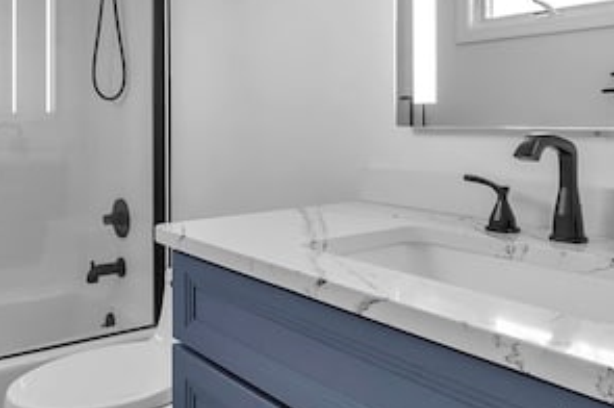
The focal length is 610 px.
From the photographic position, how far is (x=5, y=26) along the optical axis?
219 cm

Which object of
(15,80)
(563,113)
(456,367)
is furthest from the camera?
(15,80)

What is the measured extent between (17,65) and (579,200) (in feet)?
6.51

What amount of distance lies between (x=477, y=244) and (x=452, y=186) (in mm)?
244

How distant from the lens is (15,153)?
7.24 feet

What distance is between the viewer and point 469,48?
1.39 meters

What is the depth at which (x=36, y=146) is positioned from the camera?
2255 mm

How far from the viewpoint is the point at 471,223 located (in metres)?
1.30

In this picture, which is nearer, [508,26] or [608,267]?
[608,267]

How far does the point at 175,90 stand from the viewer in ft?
7.35

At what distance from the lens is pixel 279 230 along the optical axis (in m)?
1.16

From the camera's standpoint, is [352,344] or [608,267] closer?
[352,344]

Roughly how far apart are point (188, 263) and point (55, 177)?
1.46 m

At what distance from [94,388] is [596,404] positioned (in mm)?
1185

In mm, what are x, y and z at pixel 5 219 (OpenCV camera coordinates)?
(-1166, 67, 2223)

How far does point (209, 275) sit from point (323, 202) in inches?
26.6

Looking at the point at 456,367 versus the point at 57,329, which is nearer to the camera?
the point at 456,367

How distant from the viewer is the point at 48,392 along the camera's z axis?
143cm

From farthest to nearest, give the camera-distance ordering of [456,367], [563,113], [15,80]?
1. [15,80]
2. [563,113]
3. [456,367]

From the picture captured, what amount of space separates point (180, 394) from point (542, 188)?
78cm

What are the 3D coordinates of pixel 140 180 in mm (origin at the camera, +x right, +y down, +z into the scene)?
(-652, -92, 2318)

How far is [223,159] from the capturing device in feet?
6.70

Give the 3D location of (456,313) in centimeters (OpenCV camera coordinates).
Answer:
(15, 11, 72)
